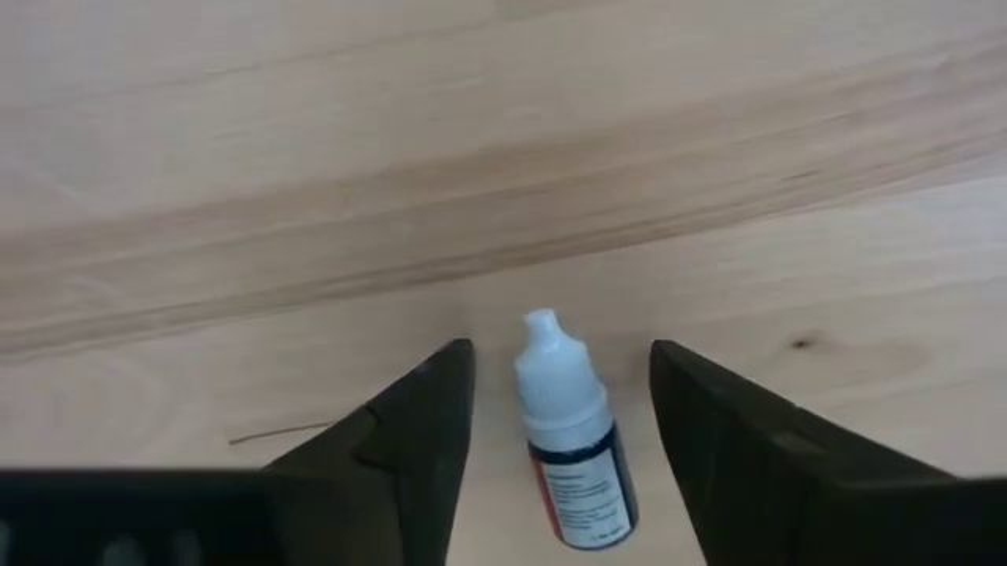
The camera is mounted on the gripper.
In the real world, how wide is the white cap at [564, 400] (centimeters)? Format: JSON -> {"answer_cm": 1.4}
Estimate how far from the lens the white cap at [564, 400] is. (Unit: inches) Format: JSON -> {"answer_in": 3.5}
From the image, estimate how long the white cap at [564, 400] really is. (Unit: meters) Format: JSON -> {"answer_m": 0.026}
